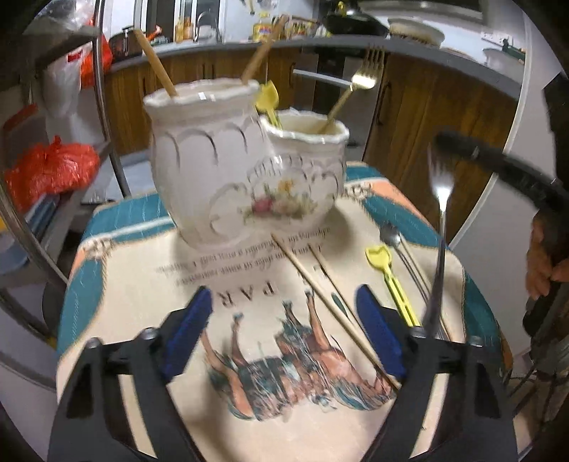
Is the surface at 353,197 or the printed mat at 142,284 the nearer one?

The printed mat at 142,284.

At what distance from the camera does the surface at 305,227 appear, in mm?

Approximately 213 mm.

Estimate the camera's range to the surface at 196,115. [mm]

Approximately 105 mm.

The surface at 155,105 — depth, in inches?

Approximately 3.8 in.

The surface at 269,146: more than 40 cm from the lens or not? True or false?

False.

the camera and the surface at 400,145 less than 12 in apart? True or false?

False.

